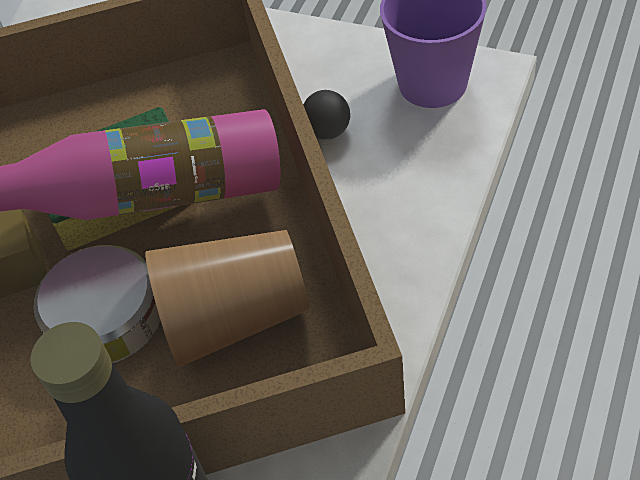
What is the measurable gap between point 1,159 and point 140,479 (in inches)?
16.73

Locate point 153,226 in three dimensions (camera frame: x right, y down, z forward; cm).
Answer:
(-12.8, -1.0, 73.1)

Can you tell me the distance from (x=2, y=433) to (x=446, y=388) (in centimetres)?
112.0

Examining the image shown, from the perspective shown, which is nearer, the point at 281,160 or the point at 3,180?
the point at 3,180

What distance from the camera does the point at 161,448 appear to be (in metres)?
0.455

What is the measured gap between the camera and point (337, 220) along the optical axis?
626mm

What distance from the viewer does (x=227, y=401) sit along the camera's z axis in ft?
1.815

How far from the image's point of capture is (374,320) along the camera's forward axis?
0.577 meters

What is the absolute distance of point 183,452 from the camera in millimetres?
472

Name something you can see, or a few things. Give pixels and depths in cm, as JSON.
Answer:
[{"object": "can", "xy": [101, 298], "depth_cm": 65.2}]

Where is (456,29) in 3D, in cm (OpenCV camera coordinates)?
(11.2, -17.3, 78.1)

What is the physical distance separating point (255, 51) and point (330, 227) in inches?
10.07

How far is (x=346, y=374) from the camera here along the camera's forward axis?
558 mm

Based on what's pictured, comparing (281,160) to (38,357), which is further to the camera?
(281,160)

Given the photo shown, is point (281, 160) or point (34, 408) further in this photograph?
point (281, 160)

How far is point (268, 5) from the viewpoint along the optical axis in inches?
91.69

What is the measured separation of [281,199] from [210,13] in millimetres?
192

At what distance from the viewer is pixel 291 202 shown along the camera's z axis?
28.83 inches
